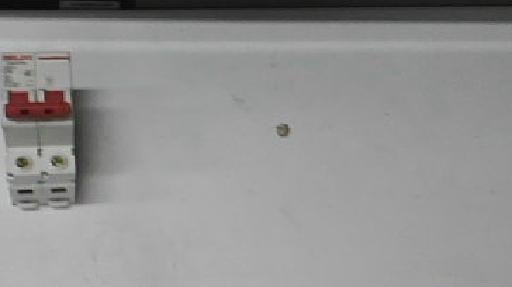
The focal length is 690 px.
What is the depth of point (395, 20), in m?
0.480
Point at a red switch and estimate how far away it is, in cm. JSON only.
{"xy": [35, 130], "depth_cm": 34.5}
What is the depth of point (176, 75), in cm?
44.1
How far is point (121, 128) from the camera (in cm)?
42.1
